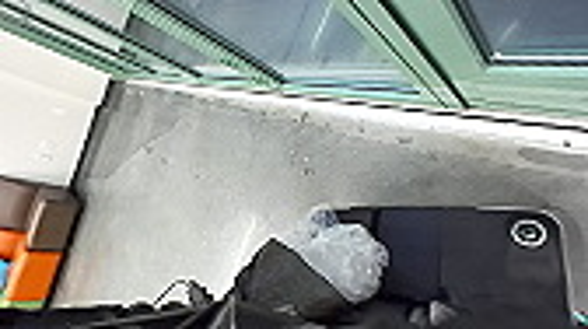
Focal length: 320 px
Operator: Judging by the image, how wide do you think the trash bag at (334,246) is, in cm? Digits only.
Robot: 13.9
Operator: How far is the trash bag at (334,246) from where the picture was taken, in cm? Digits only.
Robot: 71.9
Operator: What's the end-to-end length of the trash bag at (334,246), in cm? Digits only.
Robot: 23.4
